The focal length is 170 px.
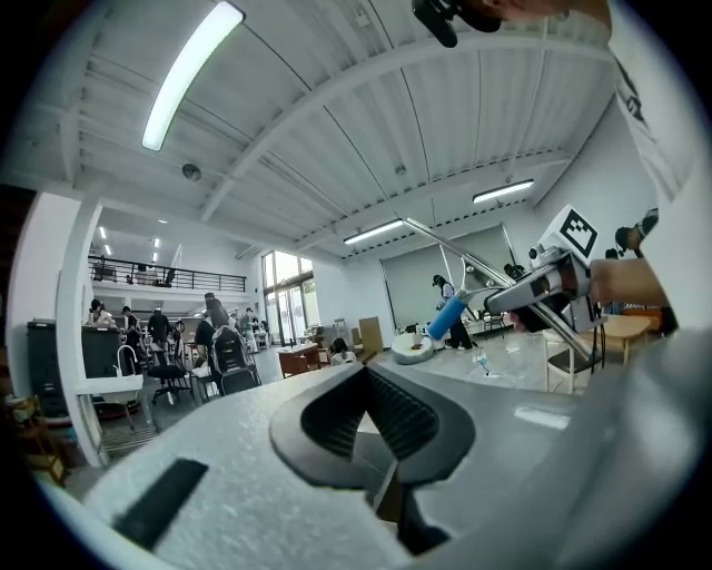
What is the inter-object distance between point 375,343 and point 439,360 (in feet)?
6.714

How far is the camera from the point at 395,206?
2624mm

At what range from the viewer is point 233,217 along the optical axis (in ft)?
7.162

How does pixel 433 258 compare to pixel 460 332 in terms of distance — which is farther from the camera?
pixel 433 258

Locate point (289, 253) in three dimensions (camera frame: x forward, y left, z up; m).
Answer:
(3.396, 1.512, 0.609)

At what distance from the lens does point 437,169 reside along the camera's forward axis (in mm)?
2079

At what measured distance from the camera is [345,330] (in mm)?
4762

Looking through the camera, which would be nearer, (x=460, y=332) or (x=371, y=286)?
(x=460, y=332)

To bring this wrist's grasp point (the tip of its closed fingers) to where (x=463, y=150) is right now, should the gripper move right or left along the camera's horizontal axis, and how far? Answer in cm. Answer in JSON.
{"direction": "right", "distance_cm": 136.4}

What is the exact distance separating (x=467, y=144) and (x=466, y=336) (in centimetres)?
350.7

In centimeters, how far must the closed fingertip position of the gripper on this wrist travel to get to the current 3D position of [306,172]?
228.8

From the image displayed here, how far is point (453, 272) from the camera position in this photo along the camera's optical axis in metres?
4.176

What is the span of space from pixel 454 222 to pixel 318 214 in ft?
11.344

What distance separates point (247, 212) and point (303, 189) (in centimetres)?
96.9

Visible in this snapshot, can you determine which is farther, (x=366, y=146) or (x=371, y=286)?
(x=371, y=286)

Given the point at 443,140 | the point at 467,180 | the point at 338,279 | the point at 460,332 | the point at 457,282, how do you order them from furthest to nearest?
1. the point at 338,279
2. the point at 457,282
3. the point at 460,332
4. the point at 467,180
5. the point at 443,140

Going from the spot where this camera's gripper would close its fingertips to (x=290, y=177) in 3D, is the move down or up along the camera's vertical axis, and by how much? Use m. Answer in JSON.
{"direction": "up", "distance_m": 1.353}

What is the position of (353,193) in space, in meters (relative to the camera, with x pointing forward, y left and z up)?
(2.383, 0.118, 1.348)

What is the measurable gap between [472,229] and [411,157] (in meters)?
3.023

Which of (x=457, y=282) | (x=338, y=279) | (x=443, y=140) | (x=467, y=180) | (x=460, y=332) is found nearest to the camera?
(x=443, y=140)

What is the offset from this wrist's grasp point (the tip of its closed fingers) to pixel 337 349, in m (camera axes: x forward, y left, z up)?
(2.317, 0.360, -0.961)

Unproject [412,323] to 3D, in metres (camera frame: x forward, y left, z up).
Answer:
(4.554, -1.437, -1.169)

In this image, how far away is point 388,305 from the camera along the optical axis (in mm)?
4677

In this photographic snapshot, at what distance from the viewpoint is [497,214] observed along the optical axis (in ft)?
11.485

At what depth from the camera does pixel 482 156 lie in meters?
1.790

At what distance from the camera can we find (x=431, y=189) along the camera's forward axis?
235.6 centimetres

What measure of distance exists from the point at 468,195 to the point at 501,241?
1.862 m
